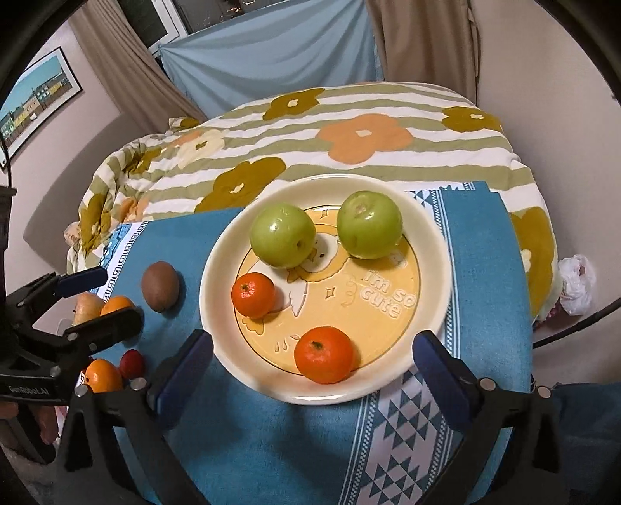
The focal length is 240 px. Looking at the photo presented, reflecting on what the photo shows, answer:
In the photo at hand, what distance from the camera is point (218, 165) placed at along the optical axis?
0.763 m

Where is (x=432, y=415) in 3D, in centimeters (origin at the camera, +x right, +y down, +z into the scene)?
(8.5, 10.4, 12.6)

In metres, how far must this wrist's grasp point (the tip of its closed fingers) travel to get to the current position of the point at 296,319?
0.060

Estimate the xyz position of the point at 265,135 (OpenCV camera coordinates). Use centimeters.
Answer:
(-16.8, -48.2, 77.7)

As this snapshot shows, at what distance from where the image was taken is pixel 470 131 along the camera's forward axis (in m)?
0.511

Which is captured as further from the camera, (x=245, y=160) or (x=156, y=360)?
(x=245, y=160)

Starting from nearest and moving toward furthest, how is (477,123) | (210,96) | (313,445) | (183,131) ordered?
(313,445), (477,123), (183,131), (210,96)

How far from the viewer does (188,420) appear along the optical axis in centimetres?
16.3

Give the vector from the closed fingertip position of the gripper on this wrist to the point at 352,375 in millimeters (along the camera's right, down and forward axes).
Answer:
(26, 36, 14)

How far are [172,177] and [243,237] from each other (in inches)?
34.73

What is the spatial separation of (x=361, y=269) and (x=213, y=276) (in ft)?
0.427

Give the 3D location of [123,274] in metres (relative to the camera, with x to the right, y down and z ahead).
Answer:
(-0.308, 0.013, 0.303)

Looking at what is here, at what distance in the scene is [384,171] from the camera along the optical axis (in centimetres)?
53.2

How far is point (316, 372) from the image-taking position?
13.8cm

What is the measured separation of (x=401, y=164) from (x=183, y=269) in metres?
0.531

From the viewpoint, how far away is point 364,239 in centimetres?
16.9

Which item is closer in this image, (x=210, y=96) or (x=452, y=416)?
(x=452, y=416)

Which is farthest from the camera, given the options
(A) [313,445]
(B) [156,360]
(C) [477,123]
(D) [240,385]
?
(C) [477,123]

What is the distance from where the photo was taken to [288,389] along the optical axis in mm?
135

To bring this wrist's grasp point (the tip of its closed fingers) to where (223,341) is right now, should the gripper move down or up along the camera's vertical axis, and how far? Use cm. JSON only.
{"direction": "down", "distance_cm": 2.1}

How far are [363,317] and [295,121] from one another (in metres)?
0.840

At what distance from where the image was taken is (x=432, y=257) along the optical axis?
16.3 cm

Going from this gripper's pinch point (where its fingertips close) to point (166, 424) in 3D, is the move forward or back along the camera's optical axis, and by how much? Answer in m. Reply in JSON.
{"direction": "back", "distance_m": 0.073}

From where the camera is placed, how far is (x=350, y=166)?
0.571 meters

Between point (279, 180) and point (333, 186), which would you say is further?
point (279, 180)

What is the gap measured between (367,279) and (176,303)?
0.680 ft

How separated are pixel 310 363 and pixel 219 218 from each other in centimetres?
23.6
